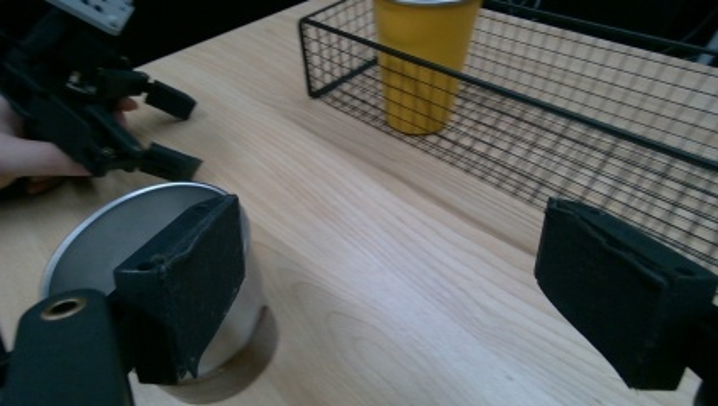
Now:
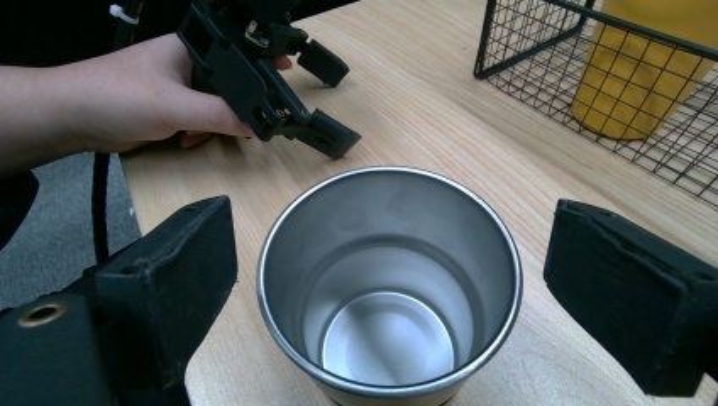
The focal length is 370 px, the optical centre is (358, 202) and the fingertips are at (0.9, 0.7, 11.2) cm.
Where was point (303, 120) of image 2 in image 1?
[138, 154]
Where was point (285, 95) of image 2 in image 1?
[115, 134]
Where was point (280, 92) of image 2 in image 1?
[110, 131]
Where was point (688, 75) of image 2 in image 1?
[447, 89]
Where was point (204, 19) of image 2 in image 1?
[18, 75]
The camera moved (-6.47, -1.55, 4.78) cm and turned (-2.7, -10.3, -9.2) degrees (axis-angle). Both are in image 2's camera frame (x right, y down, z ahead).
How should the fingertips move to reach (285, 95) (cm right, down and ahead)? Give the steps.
Match in image 1: (115, 134)
Lens distortion: small
Without the rotation = (115, 134) rotated by (2.7, 10.3, 9.2) degrees = (212, 93)
Shift in x = 212 - 285 = -73 px
Pixels from centre = 212 - 358 = -146 px
Depth = (focal length * move right - pixels from centre * move ahead) / shift = (370 * (-6.47) - (-146) * 4.78) / (-73) = (-2393.9 - (-697.88)) / (-73) = -1696.02 / (-73) = 23.2 cm
Right of the camera = (x - centre x) * depth / focal length = (285 - 358) * 23.2 / 370 = -4.6 cm
Down from the camera = (y - centre y) * depth / focal length = (95 - 202) * 23.2 / 370 = -6.7 cm
From the fingertips = (right, down, depth) - fingertips = (-4.6, -6.7, 23.2) - (0.9, 0.7, 11.2) = (-5.5, -7.4, 12.0) cm
Between the fingers? no
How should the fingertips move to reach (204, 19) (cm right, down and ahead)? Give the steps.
Match in image 1: (18, 75)
Lens distortion: small
Without the rotation = (18, 75) rotated by (2.7, 10.3, 9.2) degrees = (141, 30)
Shift in x = 141 - 204 = -63 px
Pixels from centre = 141 - 358 = -217 px
Depth = (focal length * move right - pixels from centre * move ahead) / shift = (370 * (-6.47) - (-217) * 4.78) / (-63) = (-2393.9 - (-1037.26)) / (-63) = -1356.64 / (-63) = 21.5 cm
Right of the camera = (x - centre x) * depth / focal length = (204 - 358) * 21.5 / 370 = -8.9 cm
Down from the camera = (y - centre y) * depth / focal length = (19 - 202) * 21.5 / 370 = -10.6 cm
From the fingertips = (right, down, depth) - fingertips = (-8.9, -10.6, 21.5) - (0.9, 0.7, 11.2) = (-9.8, -11.3, 10.3) cm
Between the fingers? no
